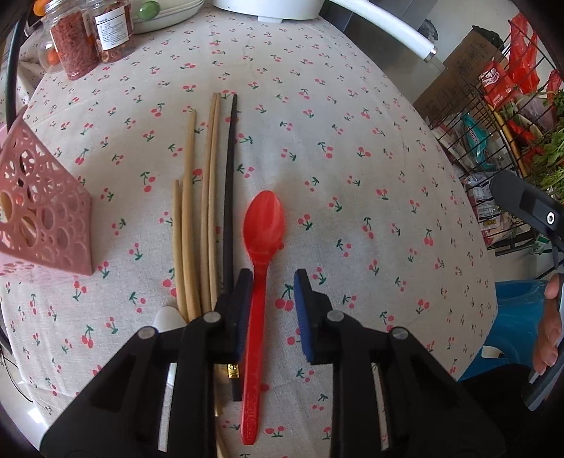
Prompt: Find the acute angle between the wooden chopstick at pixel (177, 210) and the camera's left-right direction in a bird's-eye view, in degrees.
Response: 80

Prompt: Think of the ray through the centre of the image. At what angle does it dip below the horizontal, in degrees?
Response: 69

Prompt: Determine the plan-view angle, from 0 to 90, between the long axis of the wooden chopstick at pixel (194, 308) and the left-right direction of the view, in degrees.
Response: 81

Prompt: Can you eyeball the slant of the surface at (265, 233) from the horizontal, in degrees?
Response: 8

